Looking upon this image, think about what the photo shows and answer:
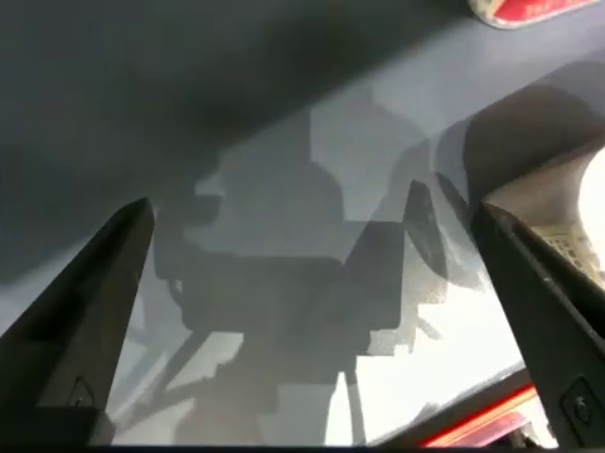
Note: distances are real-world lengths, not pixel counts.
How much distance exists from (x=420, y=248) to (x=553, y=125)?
0.240 ft

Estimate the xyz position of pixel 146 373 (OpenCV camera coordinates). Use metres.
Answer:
(-0.065, 0.061, 0.167)

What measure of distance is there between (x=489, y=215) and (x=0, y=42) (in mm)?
213

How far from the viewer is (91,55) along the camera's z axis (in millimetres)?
178

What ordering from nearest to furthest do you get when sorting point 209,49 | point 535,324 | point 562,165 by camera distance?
point 535,324 < point 562,165 < point 209,49

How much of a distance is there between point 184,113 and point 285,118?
0.04 m

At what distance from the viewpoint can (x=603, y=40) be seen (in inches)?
6.78

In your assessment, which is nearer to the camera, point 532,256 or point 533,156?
point 532,256

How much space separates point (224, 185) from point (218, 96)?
0.128 feet

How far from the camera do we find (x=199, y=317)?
0.553ft

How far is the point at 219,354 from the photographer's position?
167mm

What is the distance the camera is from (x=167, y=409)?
166 millimetres

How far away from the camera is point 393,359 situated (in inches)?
6.59

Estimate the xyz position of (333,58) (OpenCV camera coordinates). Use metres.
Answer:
(0.013, -0.071, 0.177)

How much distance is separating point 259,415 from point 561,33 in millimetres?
198

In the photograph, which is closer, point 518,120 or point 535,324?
point 535,324

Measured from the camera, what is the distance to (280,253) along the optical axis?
0.17 m

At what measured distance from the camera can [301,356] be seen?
16.7 cm

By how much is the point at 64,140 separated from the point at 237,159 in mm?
77

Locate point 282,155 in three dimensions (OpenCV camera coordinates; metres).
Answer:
(-0.008, -0.030, 0.174)

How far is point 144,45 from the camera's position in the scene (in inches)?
7.02

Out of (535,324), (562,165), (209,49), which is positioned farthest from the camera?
(209,49)
